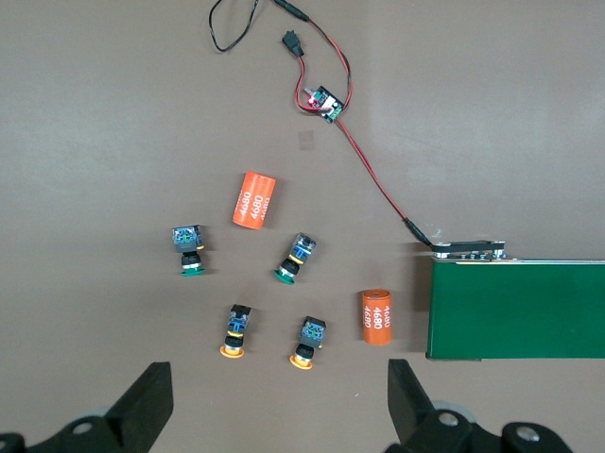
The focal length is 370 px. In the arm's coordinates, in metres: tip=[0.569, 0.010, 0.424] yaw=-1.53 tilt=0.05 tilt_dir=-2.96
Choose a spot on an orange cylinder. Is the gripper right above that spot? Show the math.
Orange cylinder: at (257, 188)
Where the gripper would land: (297, 232)
Gap right in the picture ~ -0.057 m
Gap up in the picture ~ 0.072 m
Picture right, in the arm's axes = (cos(yaw), sin(yaw)) = (cos(-1.53), sin(-1.53)) = (0.041, -0.999)
Picture up, in the arm's axes = (-sin(yaw), cos(yaw)) = (0.999, 0.041)
Move = gap right * picture right + gap up * picture up = -0.057 * (0.041, -0.999) + 0.072 * (0.999, 0.041) = (0.070, 0.060) m
New position = tip + move = (0.569, 0.010) + (0.070, 0.060) = (0.639, 0.070) m
Length of the move = sqrt(0.070**2 + 0.060**2) = 0.092 m
Lined up (within 0.02 m)? 0.092 >= 0.02, so no
